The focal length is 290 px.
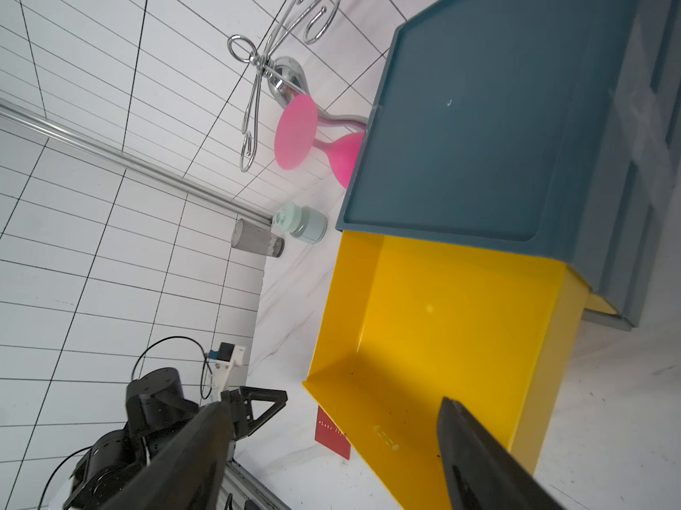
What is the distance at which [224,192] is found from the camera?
3.124 feet

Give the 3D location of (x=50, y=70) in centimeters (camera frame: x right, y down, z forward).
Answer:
(-58.8, -35.0, 56.1)

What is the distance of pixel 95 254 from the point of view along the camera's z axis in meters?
0.727

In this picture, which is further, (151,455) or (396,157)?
(151,455)

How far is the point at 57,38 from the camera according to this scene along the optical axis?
1.640ft

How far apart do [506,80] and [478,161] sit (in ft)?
0.166

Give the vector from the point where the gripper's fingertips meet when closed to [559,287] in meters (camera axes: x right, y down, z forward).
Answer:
(0.108, -0.036, 0.046)

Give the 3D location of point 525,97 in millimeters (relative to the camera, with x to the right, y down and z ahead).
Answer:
(108, -87, 171)

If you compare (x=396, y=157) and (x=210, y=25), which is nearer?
(x=396, y=157)

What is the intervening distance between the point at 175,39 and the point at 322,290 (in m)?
0.520

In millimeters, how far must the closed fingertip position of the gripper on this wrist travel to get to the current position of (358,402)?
207

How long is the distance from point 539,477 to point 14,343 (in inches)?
37.66

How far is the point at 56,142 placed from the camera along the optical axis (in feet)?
2.358

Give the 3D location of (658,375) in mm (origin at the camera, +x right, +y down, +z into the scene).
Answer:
(272, 96, 252)

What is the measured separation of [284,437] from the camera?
0.628 m

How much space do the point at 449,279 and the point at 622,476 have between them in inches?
8.47

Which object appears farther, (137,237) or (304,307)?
(137,237)

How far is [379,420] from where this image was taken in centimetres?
26.3

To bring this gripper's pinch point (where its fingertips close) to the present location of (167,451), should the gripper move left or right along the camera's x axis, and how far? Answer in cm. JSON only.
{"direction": "left", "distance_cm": 4.1}

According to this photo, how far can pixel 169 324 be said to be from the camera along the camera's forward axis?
81.6cm

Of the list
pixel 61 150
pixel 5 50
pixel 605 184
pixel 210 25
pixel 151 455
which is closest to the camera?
pixel 605 184

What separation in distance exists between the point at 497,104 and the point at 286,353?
25.97 inches

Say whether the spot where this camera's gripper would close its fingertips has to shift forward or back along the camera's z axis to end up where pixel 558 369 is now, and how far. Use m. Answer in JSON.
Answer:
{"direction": "forward", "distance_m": 0.068}

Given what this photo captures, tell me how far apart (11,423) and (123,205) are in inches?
20.15

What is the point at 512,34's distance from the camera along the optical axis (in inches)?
7.45

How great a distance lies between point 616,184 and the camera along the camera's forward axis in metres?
0.162

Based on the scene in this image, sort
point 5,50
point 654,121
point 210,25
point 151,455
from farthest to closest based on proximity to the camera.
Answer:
point 5,50
point 210,25
point 151,455
point 654,121
